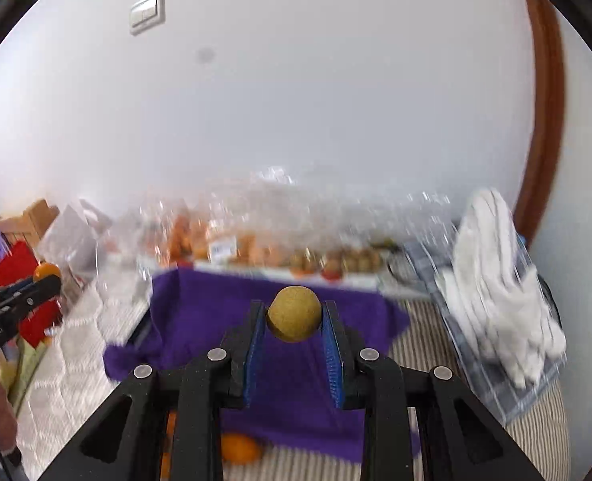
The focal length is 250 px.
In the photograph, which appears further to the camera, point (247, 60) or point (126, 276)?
point (126, 276)

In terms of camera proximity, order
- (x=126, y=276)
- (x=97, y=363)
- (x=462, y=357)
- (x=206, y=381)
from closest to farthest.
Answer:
1. (x=206, y=381)
2. (x=462, y=357)
3. (x=97, y=363)
4. (x=126, y=276)

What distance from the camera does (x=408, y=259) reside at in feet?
1.188

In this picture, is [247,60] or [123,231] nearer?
[247,60]

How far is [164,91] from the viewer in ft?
1.168

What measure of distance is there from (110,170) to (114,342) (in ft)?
1.382

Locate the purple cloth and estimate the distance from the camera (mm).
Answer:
(208, 317), 327 mm

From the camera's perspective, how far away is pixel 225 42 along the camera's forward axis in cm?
30.2

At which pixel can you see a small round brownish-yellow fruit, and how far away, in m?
(294,319), 0.106 m

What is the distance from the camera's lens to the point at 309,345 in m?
0.286

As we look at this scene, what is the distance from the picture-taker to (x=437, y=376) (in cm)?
6.0

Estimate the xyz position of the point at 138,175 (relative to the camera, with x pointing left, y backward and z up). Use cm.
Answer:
(36.2, -46.7, 15.2)

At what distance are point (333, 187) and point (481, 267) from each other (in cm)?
24.1

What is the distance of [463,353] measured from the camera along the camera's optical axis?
21.9 centimetres

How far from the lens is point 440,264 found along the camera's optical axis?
31.3cm

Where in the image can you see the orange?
(47, 271)

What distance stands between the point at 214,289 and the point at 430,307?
33.0 centimetres

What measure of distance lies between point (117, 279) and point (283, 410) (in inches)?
15.94

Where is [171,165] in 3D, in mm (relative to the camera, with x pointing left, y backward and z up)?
(257, -444, 157)

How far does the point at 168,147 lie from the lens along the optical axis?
42.3 cm
